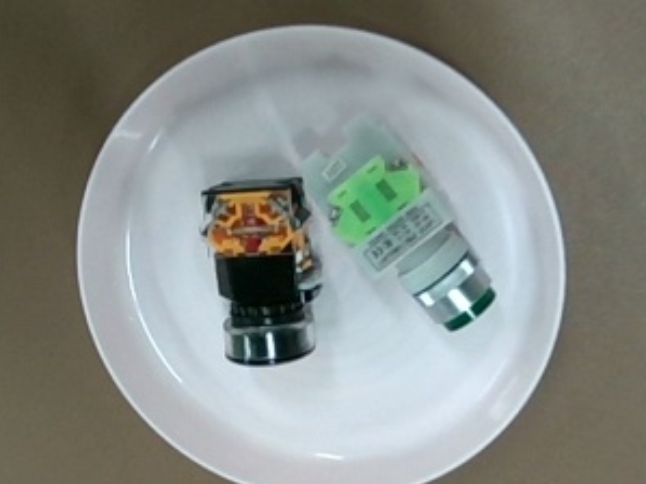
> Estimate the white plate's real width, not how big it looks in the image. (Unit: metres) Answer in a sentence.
The breadth of the white plate is about 0.184 m.
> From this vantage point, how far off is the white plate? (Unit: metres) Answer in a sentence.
From the viewpoint of this photo, the white plate is 0.335 m away.
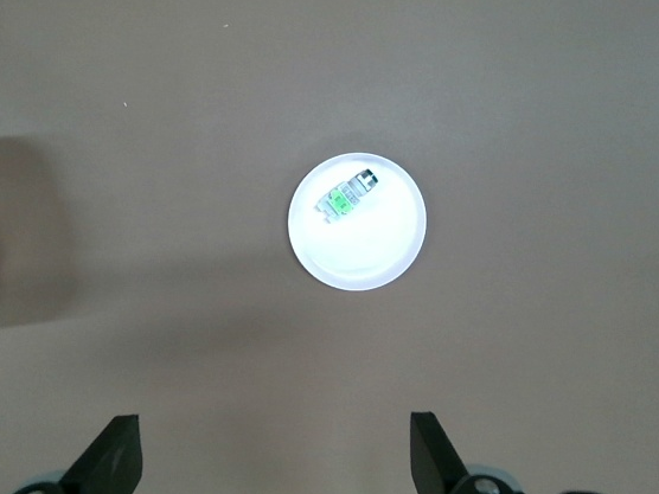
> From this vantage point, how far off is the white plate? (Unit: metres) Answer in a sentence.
From the viewpoint of this photo, the white plate is 0.631 m away.
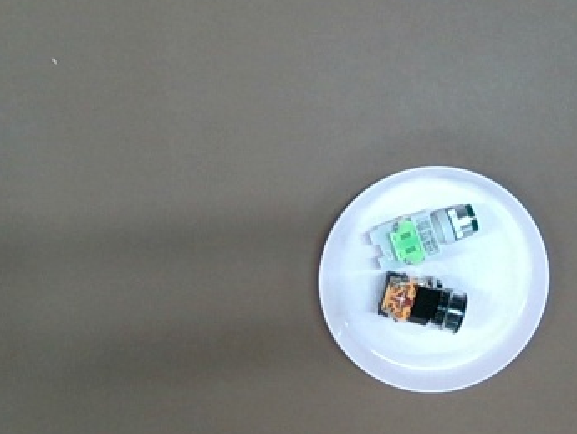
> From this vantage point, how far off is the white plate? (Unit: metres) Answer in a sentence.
From the viewpoint of this photo, the white plate is 0.529 m away.
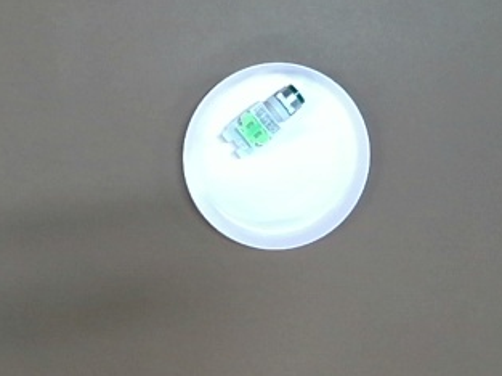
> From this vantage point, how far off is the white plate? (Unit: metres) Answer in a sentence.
From the viewpoint of this photo, the white plate is 0.631 m away.
